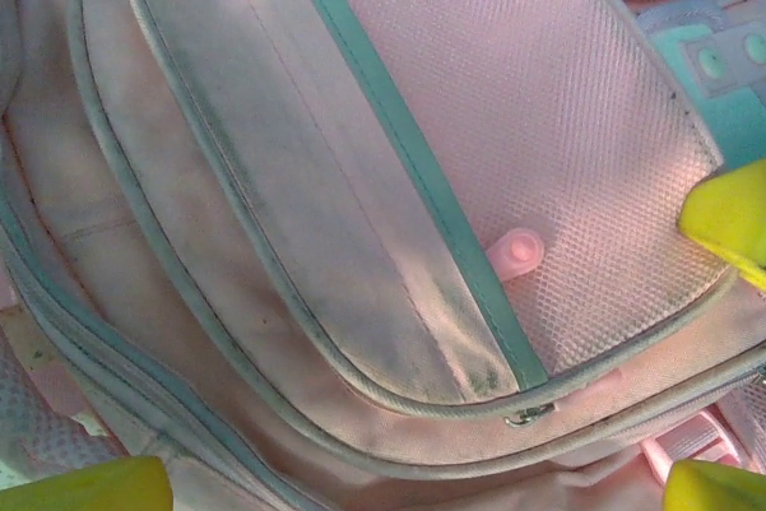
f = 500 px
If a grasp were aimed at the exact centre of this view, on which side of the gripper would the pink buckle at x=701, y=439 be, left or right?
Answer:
Right.
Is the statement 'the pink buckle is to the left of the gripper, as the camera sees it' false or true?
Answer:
False.
